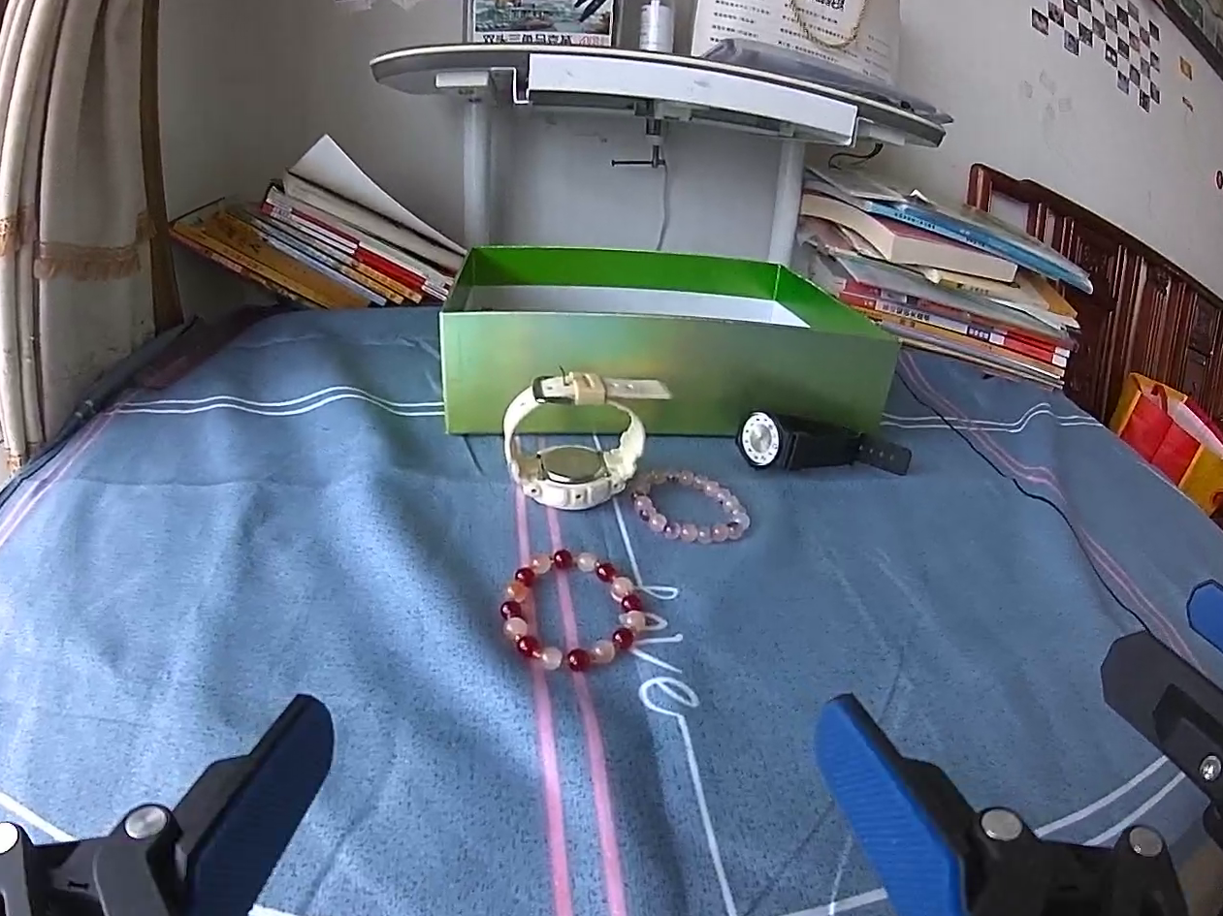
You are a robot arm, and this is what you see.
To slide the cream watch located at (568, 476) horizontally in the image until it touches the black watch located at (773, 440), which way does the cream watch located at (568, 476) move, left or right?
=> right
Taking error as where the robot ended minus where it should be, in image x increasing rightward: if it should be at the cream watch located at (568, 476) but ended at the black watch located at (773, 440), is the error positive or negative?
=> positive
